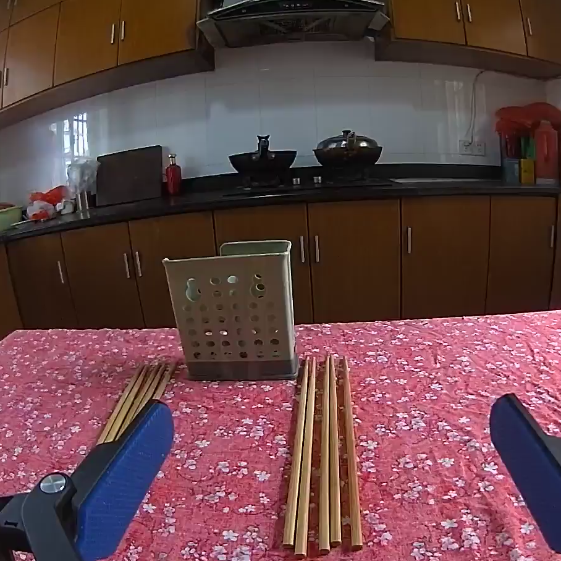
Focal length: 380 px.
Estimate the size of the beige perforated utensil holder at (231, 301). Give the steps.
Real size ≈ 15.7 cm
Opposite edges: (226, 243), (234, 379)
Apparent size = sqrt((234 - 226)^2 + (379 - 243)^2) = 136 px
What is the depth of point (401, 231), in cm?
155.7
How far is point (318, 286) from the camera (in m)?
1.597
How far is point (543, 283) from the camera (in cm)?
168.7
